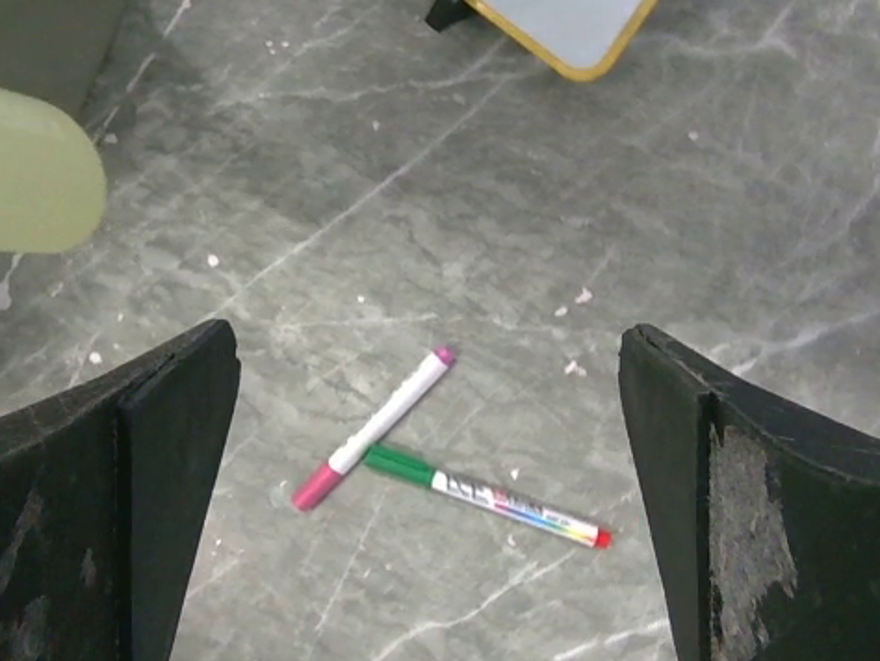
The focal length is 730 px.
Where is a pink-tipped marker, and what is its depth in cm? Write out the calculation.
Position in the image: (439, 359)
Edges: (297, 507), (451, 351)
Size in pixels = sqrt((451 - 297)**2 + (507 - 351)**2) = 219 px
Real size ~ 12.3 cm
Distance = focal length * real size / size in pixels = 730 * 12.3 / 219 = 41.0 cm
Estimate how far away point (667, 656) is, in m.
0.382
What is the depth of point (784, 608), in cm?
8.2
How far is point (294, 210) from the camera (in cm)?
45.1
